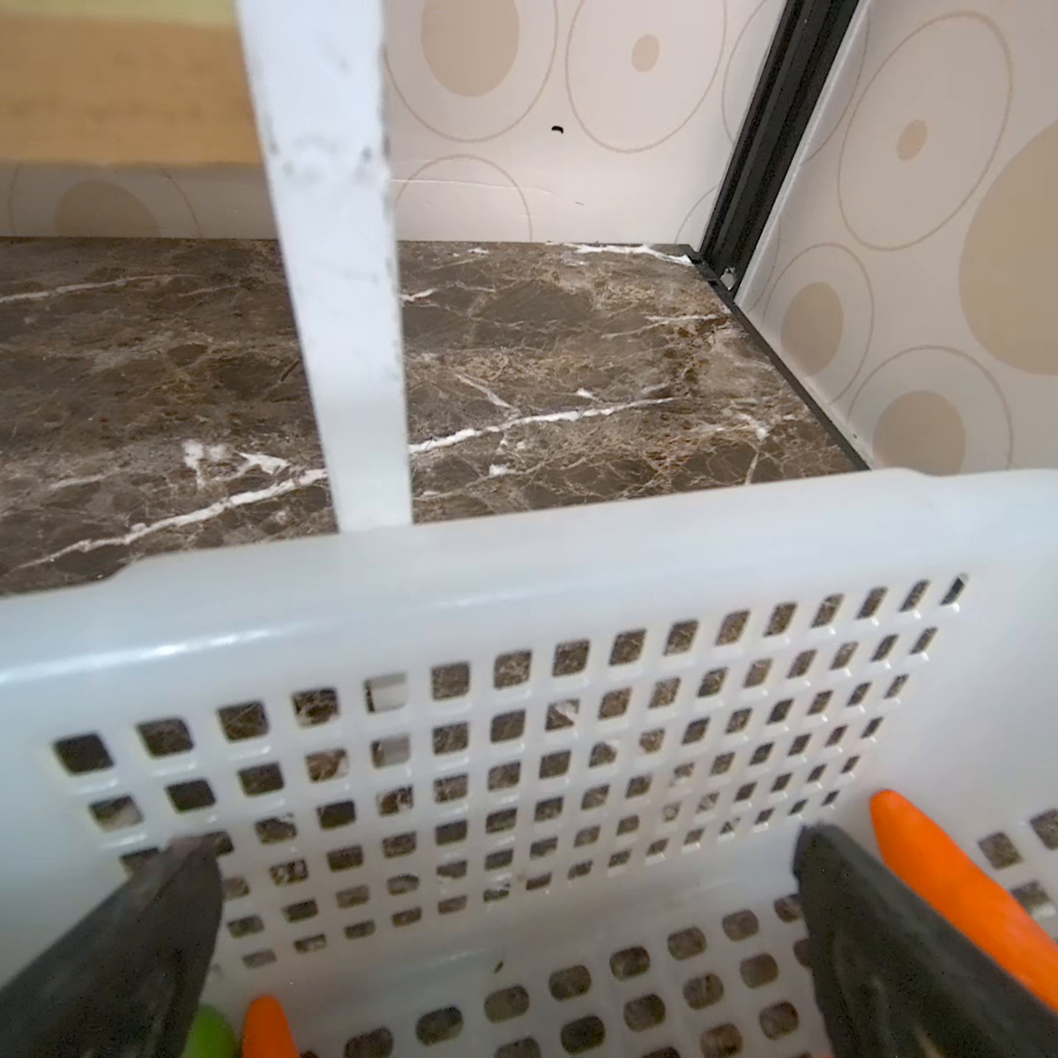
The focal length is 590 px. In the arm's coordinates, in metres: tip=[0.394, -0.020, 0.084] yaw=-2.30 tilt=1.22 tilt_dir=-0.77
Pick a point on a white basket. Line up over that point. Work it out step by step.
White basket: pixel (1023, 648)
Spot straight below the gripper: (477, 939)
Offset right in the image ≈ 0.114 m
Offset up in the image ≈ 0.040 m
Image right, in the arm's axes = (cos(yaw), sin(yaw)) = (cos(-2.30), sin(-2.30)) = (-0.666, -0.746)
Image up, in the arm's axes = (-sin(yaw), cos(yaw)) = (0.746, -0.666)
Move = offset right · image right + offset up · image up = 0.114 · (-0.666, -0.746) + 0.040 · (0.746, -0.666) = (-0.046, -0.112) m
Goal = tip + move = (0.394, -0.020) + (-0.046, -0.112) = (0.348, -0.132) m
Length of the move = √((-0.046)² + (-0.112)²) = 0.121 m
Lined up before the move (within 0.02 m)? 0.121 ≥ 0.02, so no
